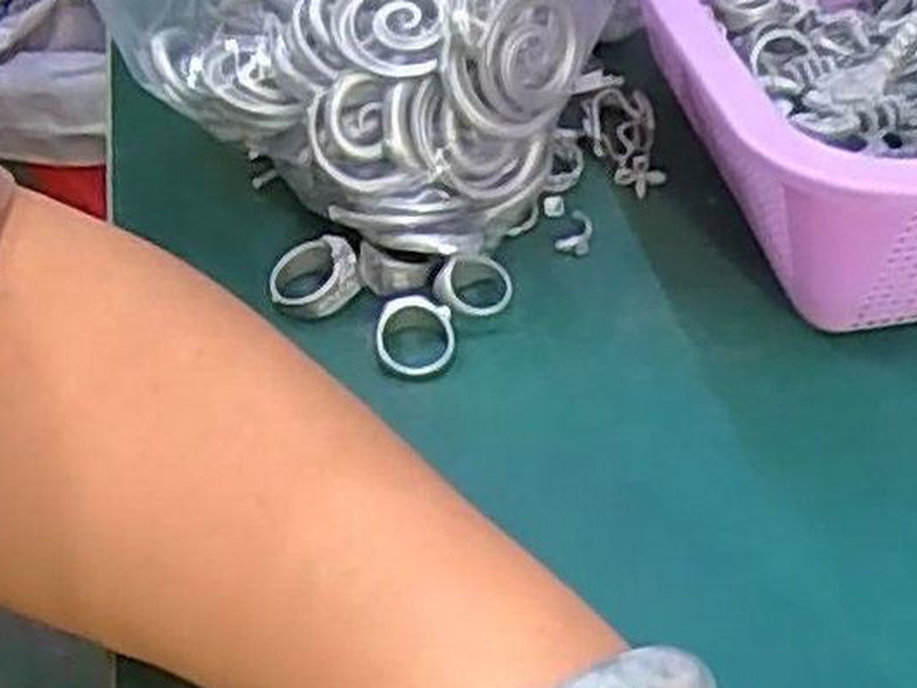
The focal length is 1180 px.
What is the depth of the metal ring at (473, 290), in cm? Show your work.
Endpoints: (432, 286), (513, 286)
True span ≈ 2.4 cm
Span in the image = 513 − 432 = 81 px
Distance from the camera = focal length × true span / span in the image = 1180 × 2.4 / 81 = 35.0 cm
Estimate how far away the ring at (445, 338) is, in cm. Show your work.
Endpoints: (415, 294), (415, 381)
True span ≈ 2.6 cm
Span in the image = 381 − 294 = 87 px
Distance from the camera = focal length × true span / span in the image = 1180 × 2.6 / 87 = 35.3 cm
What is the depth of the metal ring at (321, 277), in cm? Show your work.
Endpoints: (268, 281), (362, 281)
True span ≈ 2.9 cm
Span in the image = 362 − 268 = 94 px
Distance from the camera = focal length × true span / span in the image = 1180 × 2.9 / 94 = 36.4 cm
